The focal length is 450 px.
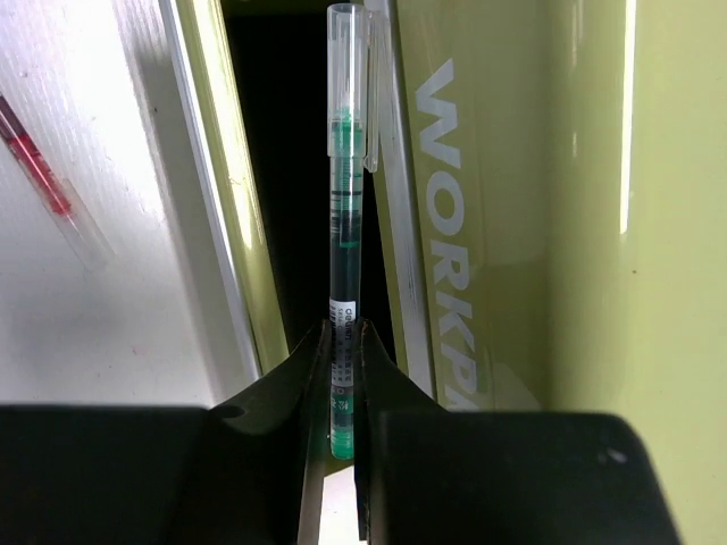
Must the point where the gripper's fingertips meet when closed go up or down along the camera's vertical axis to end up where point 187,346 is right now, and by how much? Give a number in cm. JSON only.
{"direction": "down", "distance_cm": 2.3}

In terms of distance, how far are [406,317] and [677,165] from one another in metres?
0.09

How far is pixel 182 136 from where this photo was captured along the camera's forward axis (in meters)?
0.23

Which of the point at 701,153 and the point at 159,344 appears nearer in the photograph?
the point at 701,153

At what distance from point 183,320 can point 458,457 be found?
24.6cm

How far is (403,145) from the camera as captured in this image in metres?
0.14

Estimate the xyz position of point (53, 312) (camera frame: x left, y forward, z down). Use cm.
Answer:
(15.7, 22.2, 1.7)

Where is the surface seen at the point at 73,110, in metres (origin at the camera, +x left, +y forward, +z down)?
(0.138, 0.208, -0.080)

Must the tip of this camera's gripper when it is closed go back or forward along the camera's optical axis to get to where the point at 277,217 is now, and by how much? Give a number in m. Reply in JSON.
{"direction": "forward", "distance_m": 0.093}

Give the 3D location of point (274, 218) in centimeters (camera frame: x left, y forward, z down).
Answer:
(4.9, 24.2, -3.3)

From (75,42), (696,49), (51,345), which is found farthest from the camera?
(51,345)

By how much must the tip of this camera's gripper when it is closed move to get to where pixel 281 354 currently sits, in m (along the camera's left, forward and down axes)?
(0.030, 0.046, 0.017)

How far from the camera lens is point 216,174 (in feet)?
0.56

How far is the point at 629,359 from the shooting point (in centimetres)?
10.1

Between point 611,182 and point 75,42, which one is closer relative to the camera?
point 611,182

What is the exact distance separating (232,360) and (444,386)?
0.16 m

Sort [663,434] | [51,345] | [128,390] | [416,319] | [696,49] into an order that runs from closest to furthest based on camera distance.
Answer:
[696,49]
[663,434]
[416,319]
[51,345]
[128,390]

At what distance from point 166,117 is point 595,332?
220 millimetres

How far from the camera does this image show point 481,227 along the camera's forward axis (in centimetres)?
11.2

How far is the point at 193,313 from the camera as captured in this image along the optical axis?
254 millimetres

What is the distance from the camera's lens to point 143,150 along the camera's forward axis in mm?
225

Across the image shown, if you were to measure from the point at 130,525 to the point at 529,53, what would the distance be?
0.316 feet

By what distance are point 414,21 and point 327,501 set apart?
31.6 cm

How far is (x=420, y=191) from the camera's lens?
13.2 centimetres

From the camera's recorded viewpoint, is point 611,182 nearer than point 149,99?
Yes

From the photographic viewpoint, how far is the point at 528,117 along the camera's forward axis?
0.298ft

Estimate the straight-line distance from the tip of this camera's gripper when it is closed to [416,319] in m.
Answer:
0.03
